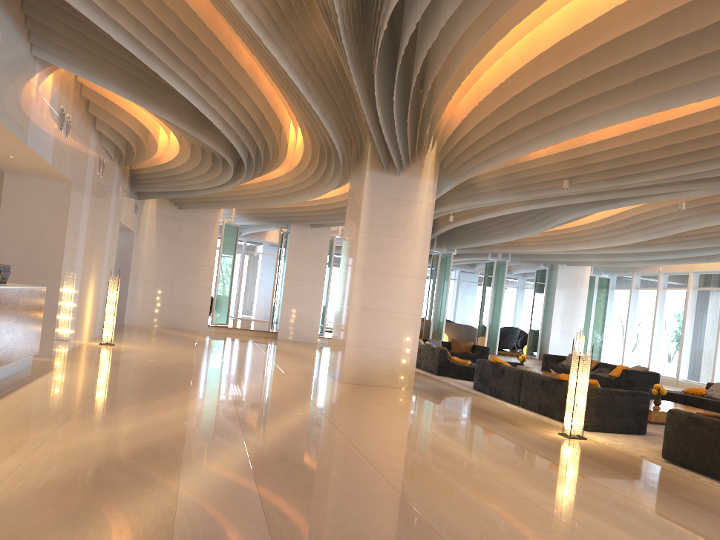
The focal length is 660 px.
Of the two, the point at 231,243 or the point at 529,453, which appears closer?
the point at 529,453

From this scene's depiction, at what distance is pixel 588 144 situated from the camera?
9.51m

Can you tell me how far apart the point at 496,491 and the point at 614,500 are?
97 cm

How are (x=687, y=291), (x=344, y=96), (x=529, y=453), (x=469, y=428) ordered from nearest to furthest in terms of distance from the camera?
(x=529, y=453)
(x=469, y=428)
(x=344, y=96)
(x=687, y=291)

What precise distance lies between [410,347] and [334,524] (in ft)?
24.1

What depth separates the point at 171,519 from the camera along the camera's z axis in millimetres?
3556

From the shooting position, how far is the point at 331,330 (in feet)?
82.7

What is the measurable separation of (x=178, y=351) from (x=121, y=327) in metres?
5.58

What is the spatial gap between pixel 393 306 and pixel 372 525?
7.24 m

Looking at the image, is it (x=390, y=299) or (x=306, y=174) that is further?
(x=306, y=174)

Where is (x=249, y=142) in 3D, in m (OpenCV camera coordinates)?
(-1.77, -2.03, 10.75)

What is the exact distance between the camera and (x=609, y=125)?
7.06m

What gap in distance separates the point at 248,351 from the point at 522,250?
9.33 m

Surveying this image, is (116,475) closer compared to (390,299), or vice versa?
(116,475)

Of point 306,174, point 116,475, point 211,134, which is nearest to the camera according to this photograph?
point 116,475

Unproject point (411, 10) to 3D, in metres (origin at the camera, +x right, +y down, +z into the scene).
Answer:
(0.44, -2.22, 5.78)

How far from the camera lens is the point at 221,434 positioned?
5822 millimetres

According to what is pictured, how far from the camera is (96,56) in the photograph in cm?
775

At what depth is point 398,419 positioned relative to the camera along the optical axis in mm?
7731

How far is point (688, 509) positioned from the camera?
495cm

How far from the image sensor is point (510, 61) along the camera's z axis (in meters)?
7.19

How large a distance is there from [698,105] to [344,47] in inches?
164

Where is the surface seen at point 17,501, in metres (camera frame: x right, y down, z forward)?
(-1.88, 1.26, 3.60)
